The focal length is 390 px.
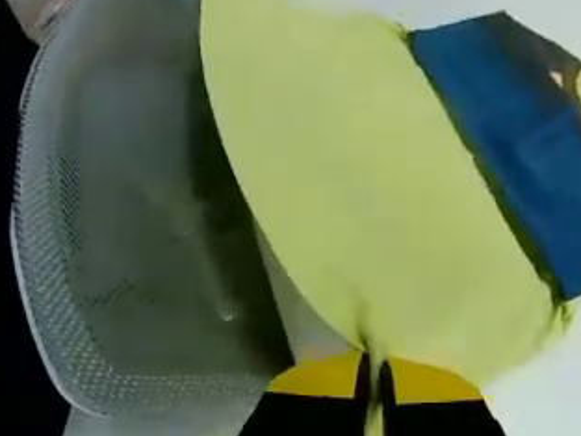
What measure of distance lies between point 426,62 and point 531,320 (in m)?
0.26

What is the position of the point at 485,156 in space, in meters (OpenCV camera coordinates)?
(0.162, -0.050, 0.297)

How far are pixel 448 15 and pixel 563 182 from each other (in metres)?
0.26

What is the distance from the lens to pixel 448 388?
0.09 m

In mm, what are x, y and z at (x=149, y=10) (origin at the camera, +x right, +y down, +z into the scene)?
(-149, -196, 331)

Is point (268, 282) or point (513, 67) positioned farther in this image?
point (513, 67)

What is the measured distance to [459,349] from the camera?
232 mm

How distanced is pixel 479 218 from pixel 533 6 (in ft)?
1.17

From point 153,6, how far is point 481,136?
34.2cm

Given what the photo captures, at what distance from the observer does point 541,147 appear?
0.29 metres

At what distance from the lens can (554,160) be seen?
286 millimetres

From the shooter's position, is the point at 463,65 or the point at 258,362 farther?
the point at 463,65

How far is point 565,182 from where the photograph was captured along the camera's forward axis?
275mm

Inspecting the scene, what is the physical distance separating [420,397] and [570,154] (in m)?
0.31

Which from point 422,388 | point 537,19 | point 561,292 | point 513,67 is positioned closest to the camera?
point 422,388

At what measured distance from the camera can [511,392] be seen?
0.750 feet

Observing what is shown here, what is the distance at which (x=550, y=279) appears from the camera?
245 mm

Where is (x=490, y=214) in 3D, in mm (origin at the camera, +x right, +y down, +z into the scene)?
(152, -1, 272)

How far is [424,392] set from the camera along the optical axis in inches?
3.48

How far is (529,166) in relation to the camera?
286 millimetres

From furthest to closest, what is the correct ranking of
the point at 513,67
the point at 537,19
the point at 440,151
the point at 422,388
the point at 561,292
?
the point at 537,19 > the point at 513,67 > the point at 440,151 > the point at 561,292 > the point at 422,388

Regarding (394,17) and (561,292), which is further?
(394,17)

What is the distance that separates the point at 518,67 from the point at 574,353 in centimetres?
29.3
